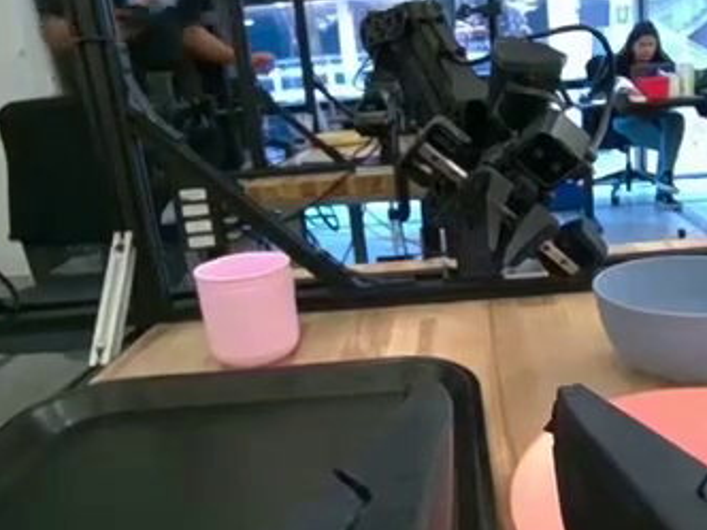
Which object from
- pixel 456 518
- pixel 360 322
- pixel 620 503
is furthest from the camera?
pixel 360 322

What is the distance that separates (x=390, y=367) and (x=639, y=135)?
411.3 centimetres

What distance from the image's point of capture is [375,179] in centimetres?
172.3

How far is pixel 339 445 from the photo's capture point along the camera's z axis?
488mm

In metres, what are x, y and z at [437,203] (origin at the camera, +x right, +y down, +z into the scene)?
(0.070, -0.050, 0.565)

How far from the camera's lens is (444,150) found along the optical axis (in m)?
0.557

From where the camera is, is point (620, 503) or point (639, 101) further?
point (639, 101)

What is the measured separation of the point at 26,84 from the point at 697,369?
3796 millimetres

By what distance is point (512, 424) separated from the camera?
48.8 cm

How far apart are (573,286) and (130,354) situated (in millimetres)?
465

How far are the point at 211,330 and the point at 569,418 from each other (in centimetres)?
58.6

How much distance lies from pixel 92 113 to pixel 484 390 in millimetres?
488

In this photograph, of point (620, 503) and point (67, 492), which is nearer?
point (620, 503)

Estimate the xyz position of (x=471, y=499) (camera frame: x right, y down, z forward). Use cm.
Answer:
(7.0, 14.0, 40.0)

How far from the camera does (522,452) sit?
1.480 ft

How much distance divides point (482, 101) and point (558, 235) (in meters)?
0.137

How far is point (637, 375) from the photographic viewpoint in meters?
0.530

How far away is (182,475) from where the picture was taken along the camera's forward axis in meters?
0.478

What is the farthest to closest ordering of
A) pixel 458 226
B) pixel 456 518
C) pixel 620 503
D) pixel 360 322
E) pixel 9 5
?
pixel 9 5, pixel 360 322, pixel 458 226, pixel 456 518, pixel 620 503

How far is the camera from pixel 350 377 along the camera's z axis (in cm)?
56.9

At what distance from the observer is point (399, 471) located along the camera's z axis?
0.075 meters

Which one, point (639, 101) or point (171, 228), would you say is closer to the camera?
point (171, 228)

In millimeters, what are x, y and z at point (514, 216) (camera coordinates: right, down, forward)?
(129, -39, 546)
